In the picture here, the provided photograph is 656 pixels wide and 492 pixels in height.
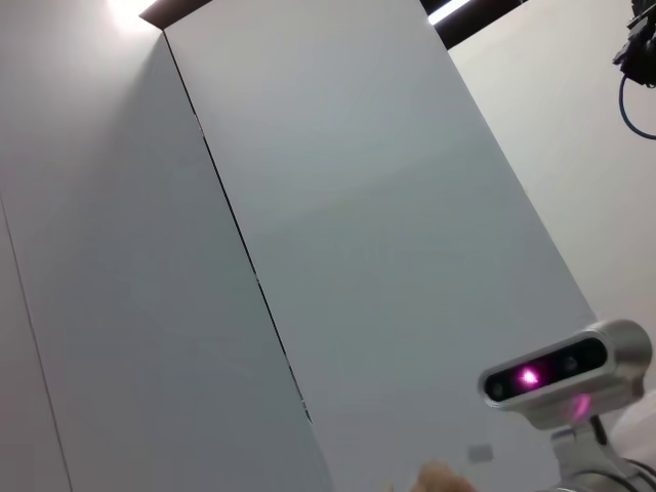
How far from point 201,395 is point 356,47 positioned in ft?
1.943

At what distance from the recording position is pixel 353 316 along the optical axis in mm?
924

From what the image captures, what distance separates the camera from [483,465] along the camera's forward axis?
82.3cm

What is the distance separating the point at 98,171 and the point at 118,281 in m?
0.159

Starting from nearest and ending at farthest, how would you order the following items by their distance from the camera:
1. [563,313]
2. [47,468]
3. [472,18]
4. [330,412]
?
1. [47,468]
2. [563,313]
3. [330,412]
4. [472,18]

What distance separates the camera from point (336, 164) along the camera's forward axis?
978 mm

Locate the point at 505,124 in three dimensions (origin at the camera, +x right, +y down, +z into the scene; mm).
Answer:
(979, -660, 3334)

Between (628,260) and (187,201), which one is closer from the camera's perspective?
(187,201)

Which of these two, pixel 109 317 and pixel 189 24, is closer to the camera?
pixel 109 317

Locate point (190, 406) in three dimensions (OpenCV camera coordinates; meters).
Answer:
(-0.151, 0.182, 0.721)

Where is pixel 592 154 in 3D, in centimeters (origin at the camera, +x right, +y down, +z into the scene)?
(132.3, -46.1, 307.1)

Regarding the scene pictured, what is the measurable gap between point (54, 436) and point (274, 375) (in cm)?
38.7

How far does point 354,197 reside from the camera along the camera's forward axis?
957 mm

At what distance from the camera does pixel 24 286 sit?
1.988 feet

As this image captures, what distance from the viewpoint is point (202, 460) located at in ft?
2.289

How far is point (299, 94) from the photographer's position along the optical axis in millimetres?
1029

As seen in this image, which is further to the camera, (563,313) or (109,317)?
(563,313)

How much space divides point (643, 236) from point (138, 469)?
2.807 metres

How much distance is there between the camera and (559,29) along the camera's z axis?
10.792ft

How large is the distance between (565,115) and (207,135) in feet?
8.468

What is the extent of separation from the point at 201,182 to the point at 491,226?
0.454 m

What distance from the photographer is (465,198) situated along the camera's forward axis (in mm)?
886

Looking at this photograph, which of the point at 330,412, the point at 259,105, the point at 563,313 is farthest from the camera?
the point at 259,105
